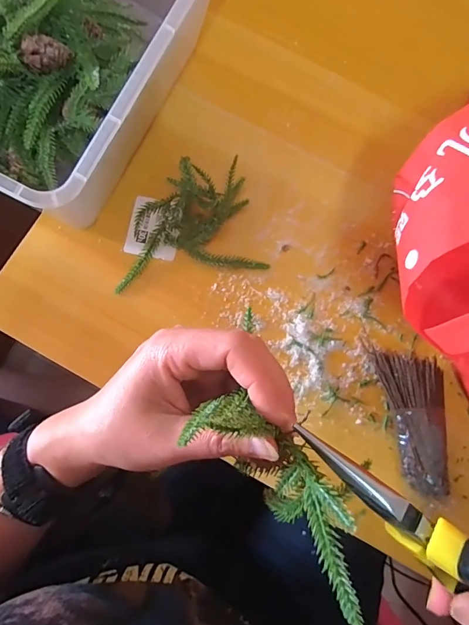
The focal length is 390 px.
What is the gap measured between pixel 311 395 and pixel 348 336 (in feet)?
0.211

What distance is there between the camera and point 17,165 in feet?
1.117

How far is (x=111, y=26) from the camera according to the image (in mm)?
352

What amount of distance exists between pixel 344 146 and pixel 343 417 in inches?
10.53

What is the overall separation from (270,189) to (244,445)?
276mm

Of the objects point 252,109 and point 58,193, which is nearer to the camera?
point 58,193

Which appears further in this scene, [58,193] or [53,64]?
[53,64]

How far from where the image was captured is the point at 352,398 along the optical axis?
1.156ft

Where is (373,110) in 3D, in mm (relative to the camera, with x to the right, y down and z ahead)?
(144, -210, 405)

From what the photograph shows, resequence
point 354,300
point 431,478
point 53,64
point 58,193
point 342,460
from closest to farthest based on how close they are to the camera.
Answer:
point 342,460, point 58,193, point 53,64, point 431,478, point 354,300

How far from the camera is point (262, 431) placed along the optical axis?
0.159 m

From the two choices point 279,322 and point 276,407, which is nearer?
point 276,407

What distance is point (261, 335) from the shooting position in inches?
14.12

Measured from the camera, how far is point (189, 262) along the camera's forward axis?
368 mm

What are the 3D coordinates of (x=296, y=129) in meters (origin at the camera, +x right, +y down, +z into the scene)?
(0.063, -0.187, 0.399)

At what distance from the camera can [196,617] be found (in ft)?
0.801

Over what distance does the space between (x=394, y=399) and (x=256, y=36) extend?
1.309 ft

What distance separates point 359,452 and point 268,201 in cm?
24.6

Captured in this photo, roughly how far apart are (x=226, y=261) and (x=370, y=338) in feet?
0.498

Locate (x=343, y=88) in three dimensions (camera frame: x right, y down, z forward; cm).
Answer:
(11.5, -23.6, 41.1)

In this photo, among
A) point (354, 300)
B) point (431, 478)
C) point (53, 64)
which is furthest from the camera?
point (354, 300)

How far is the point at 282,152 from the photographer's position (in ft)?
1.287

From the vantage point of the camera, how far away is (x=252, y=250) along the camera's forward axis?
371 millimetres
